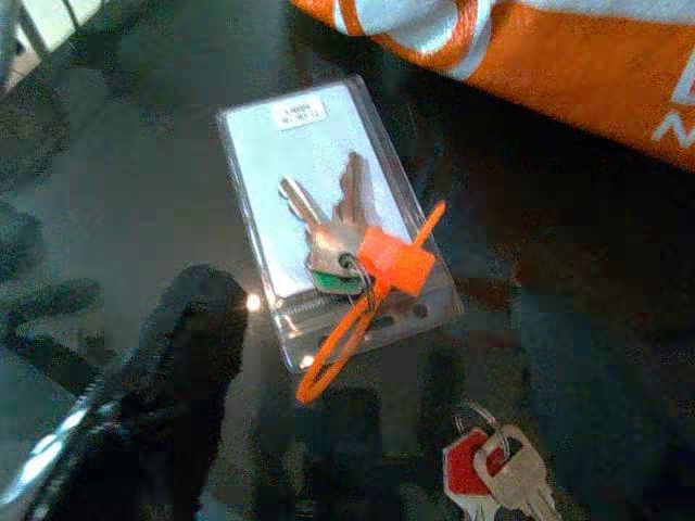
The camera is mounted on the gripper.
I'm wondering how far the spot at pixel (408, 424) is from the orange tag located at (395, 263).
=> Around 2.1 inches.
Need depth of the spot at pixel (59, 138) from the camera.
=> About 7.5 inches.
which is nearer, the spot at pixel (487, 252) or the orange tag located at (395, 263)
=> I'd say the orange tag located at (395, 263).
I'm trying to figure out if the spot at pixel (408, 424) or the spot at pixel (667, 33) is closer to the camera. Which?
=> The spot at pixel (667, 33) is nearer the lens.
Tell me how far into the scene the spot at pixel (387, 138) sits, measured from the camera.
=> Roughly 7.2 inches.
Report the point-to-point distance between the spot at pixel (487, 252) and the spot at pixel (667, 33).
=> Looks like 3.3 inches.
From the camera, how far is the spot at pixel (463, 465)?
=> About 5.5 inches.
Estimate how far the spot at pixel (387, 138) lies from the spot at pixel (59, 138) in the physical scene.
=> Estimated: 5.6 inches.
